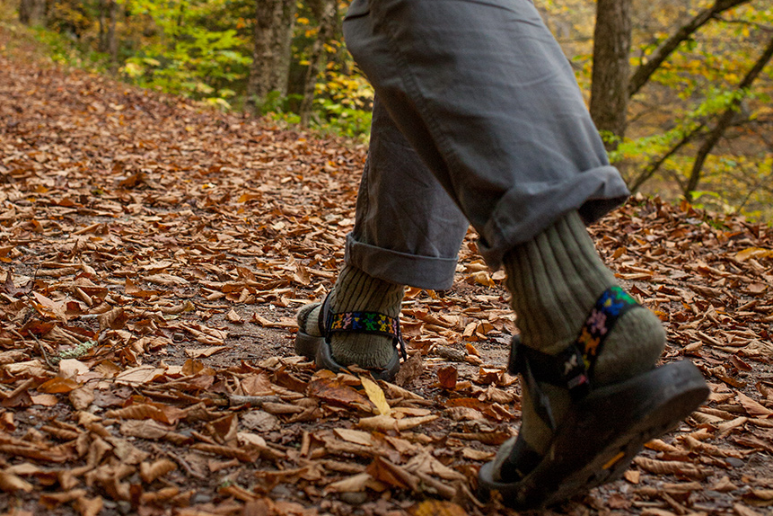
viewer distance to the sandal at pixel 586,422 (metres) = 1.118
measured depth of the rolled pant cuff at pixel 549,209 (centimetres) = 110.5
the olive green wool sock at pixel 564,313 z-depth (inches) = 44.4
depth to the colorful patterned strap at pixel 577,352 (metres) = 1.120
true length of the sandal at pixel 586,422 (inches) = 10.4
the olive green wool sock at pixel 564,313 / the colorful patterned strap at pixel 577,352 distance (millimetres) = 42
